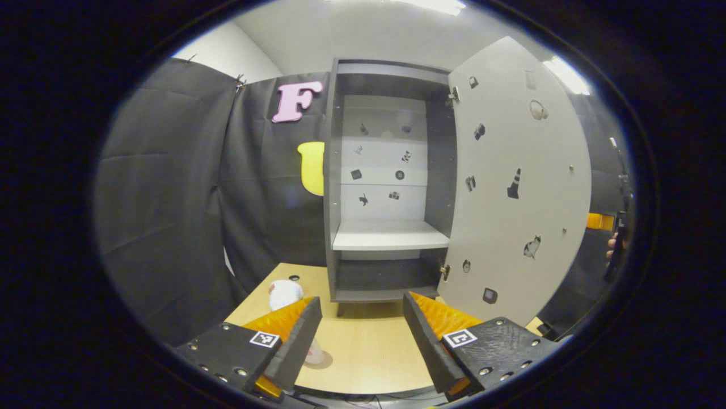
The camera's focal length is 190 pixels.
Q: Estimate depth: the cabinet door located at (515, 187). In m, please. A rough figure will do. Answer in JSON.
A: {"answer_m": 0.24}
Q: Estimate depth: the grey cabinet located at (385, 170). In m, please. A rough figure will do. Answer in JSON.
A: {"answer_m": 0.74}
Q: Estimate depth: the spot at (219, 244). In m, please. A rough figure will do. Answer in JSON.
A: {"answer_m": 0.83}
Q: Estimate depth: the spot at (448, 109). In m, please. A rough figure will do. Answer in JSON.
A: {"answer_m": 0.49}
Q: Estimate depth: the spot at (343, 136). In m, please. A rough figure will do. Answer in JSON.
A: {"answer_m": 0.71}
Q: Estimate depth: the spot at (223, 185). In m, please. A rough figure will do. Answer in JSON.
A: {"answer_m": 0.86}
